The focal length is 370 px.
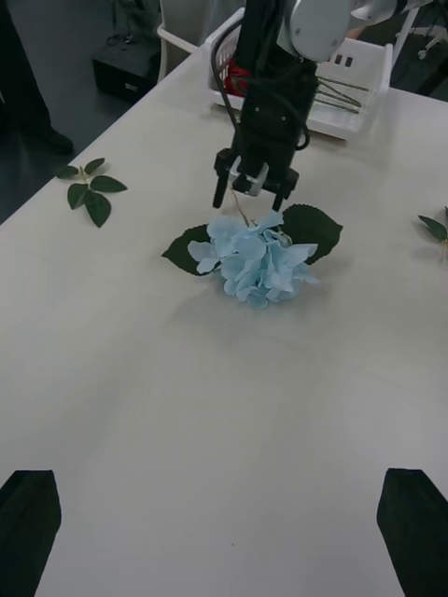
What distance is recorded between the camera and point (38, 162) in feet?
6.081

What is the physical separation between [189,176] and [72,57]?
8.533ft

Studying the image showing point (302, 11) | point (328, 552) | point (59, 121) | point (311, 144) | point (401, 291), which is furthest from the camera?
point (59, 121)

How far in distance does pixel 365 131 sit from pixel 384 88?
8.4 cm

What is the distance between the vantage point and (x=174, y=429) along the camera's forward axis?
0.385m

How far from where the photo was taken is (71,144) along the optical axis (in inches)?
75.76

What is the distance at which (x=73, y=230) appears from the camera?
53.7 cm

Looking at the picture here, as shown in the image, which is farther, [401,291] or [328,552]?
[401,291]

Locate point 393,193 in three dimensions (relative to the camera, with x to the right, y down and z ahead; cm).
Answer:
(32.0, -19.7, 67.9)

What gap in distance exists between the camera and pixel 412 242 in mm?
602

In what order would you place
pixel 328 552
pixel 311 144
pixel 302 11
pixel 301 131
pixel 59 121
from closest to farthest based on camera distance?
pixel 328 552 → pixel 302 11 → pixel 301 131 → pixel 311 144 → pixel 59 121

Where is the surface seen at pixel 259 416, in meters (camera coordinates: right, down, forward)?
(0.042, 0.130, 0.403)

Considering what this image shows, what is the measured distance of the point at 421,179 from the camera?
0.717 m

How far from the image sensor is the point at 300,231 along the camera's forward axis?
46.4cm

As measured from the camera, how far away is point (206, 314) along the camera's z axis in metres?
0.475

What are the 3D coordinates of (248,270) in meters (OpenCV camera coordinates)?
(0.031, -0.033, 0.422)

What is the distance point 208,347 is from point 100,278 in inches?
6.93

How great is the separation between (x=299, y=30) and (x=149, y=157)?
1.175ft

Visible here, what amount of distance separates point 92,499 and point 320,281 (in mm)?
388

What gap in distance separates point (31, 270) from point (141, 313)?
164 millimetres

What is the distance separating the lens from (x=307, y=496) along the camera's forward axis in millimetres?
360

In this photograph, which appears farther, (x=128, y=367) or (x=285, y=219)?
(x=285, y=219)
